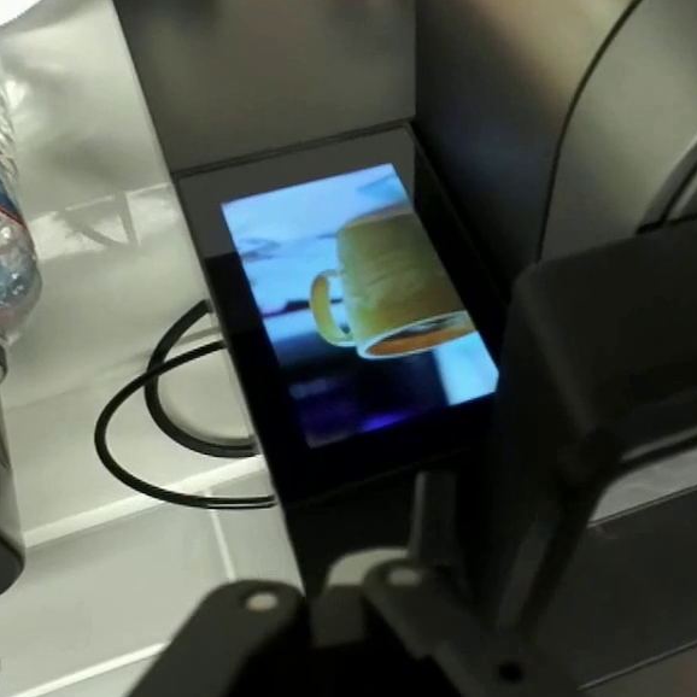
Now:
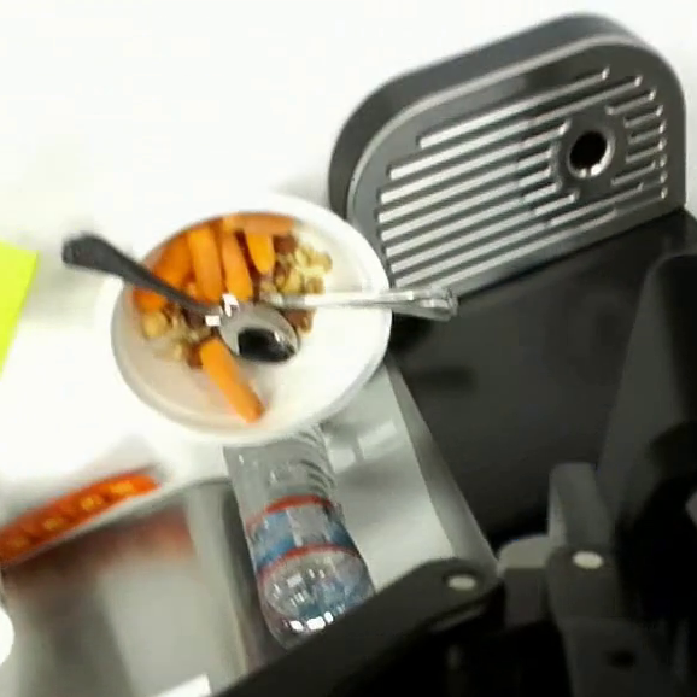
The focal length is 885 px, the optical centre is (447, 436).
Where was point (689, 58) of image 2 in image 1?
out of view
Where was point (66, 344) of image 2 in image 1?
out of view
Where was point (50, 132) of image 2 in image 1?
out of view
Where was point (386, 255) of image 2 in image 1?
out of view
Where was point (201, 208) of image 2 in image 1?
out of view
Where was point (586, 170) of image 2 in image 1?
out of view
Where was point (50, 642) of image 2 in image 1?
out of view
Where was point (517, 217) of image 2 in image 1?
out of view
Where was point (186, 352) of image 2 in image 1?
out of view
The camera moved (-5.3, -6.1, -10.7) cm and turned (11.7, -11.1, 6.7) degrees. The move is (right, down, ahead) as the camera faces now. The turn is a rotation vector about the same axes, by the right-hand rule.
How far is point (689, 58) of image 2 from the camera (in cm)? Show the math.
In image 1: out of view, so can't triangulate
Depth by eye ≈ 52.2 cm
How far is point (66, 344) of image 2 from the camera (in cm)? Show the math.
In image 1: out of view, so can't triangulate
Depth by eye ≈ 50.0 cm
